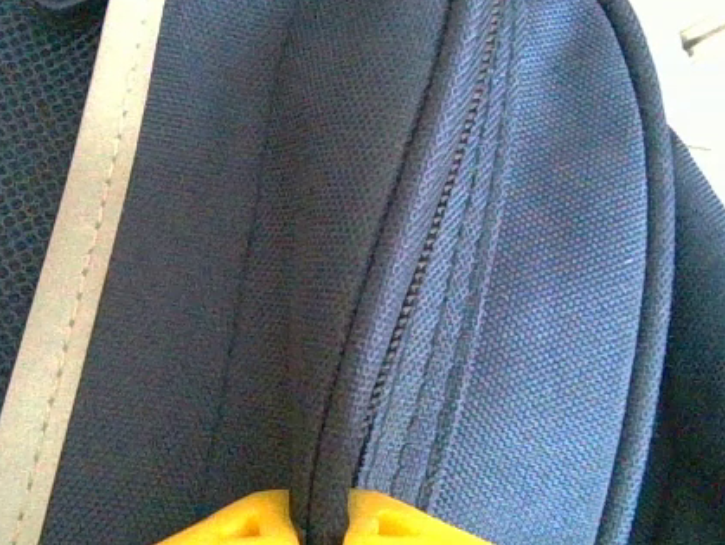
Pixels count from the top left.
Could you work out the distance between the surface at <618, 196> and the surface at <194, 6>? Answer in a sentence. The distance of the surface at <618, 196> from the surface at <194, 6> is about 8.2 centimeters.
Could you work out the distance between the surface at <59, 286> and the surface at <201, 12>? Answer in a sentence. The distance of the surface at <59, 286> from the surface at <201, 12> is about 5.4 centimeters.
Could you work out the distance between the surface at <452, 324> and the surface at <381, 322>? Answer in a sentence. The distance of the surface at <452, 324> from the surface at <381, 322> is about 1.4 centimeters.
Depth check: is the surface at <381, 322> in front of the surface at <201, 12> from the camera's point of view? yes
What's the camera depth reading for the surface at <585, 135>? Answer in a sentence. The depth at the surface at <585, 135> is 12.5 centimeters.
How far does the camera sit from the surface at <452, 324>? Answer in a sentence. The estimated depth of the surface at <452, 324> from the camera is 9.5 centimeters.
